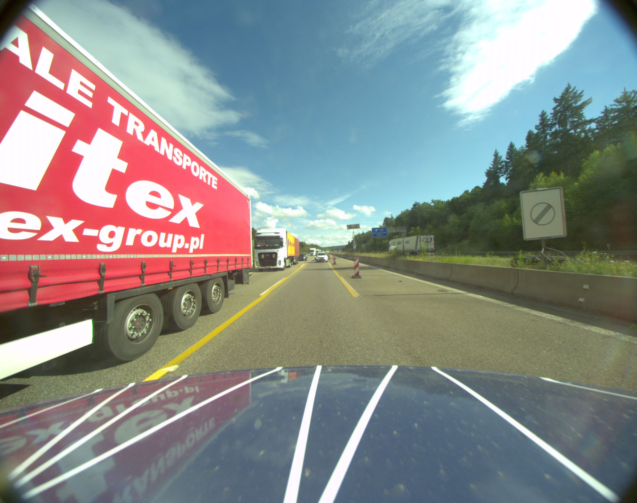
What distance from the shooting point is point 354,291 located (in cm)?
930

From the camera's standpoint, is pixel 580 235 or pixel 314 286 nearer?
pixel 314 286

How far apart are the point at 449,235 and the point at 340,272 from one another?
43.4 meters

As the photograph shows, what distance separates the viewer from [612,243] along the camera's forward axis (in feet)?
71.2

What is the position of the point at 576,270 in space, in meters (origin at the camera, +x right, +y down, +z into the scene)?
(6.74, 0.44, 5.87)

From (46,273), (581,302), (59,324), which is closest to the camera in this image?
(46,273)

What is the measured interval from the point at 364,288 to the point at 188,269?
23.2 ft

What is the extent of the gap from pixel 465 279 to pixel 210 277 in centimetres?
982

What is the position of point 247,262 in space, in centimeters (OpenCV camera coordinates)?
(-269, 31, 833)

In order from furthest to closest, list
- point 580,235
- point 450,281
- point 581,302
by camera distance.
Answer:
1. point 580,235
2. point 450,281
3. point 581,302

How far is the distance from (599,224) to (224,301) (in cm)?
3199

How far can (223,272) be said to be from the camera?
6.37 metres

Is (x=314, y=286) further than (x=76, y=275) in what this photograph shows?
Yes

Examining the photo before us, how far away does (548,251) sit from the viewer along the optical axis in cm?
2393

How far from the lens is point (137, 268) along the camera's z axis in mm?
3344

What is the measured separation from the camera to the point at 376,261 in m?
25.2

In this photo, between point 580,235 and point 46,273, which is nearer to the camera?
point 46,273

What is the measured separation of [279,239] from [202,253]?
567 inches

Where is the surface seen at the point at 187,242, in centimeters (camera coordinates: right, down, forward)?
(-275, -25, 465)

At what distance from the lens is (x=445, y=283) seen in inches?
412

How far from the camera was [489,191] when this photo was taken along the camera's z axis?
3033 inches

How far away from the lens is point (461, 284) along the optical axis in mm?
9643

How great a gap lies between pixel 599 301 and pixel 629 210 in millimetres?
26129
